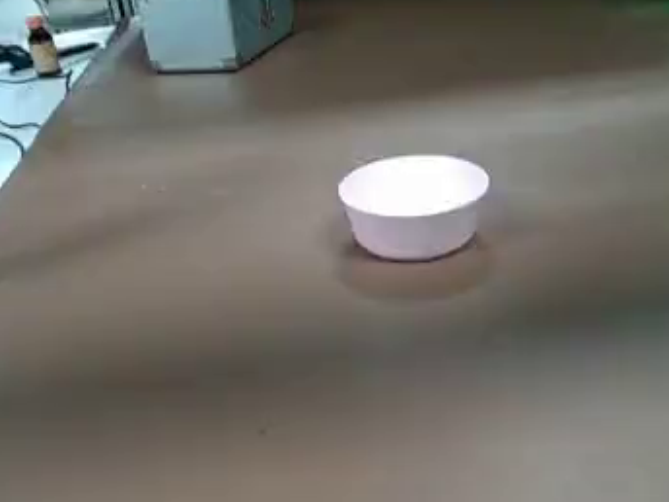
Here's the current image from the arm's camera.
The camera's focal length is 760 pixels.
Looking at the surface at <177, 479> and the surface at <242, 263>, what sits nearer the lens is the surface at <177, 479>.
The surface at <67, 109> sits 1.118 meters from the camera.
Between the surface at <623, 32> and the surface at <506, 107>, the lens is nearest to the surface at <506, 107>.
The surface at <284, 300> appears at a camera distance of 0.570 meters.
The surface at <286, 255> appears at a camera distance of 0.634 meters.
A string stretched from the surface at <284, 300> to the surface at <506, 107> would measure 0.451 meters.
